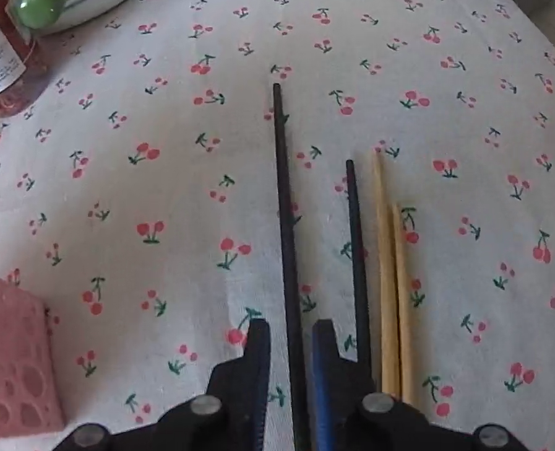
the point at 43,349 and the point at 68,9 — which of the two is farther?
the point at 68,9

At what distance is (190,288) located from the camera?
0.163 metres

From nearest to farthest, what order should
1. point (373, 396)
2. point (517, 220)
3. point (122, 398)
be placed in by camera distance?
point (373, 396), point (122, 398), point (517, 220)

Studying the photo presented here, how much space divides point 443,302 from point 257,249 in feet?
0.281

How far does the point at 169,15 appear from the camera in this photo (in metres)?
0.234

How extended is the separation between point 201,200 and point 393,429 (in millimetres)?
137

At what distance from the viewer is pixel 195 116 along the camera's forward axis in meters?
0.198

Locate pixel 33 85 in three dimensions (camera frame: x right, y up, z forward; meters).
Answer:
(-0.167, 0.096, 0.208)

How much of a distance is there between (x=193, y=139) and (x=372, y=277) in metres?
0.113

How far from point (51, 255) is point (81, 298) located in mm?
31

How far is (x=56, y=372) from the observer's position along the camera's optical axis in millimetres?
149

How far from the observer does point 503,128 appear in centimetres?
18.8

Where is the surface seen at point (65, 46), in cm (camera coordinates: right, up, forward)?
(-16.1, 13.6, 23.2)

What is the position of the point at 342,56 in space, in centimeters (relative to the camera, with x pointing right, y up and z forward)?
(3.8, 10.1, 21.1)

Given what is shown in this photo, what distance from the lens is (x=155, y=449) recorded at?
0.063 meters

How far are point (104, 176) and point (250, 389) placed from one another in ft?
0.482

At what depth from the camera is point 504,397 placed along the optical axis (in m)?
0.133

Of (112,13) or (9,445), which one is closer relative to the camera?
(9,445)

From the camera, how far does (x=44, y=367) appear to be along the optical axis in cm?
14.3

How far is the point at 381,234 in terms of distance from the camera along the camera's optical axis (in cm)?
16.4

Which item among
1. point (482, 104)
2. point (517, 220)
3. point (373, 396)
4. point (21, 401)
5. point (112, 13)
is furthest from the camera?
point (112, 13)

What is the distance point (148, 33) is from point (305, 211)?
0.558 ft

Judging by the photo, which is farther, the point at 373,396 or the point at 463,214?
the point at 463,214
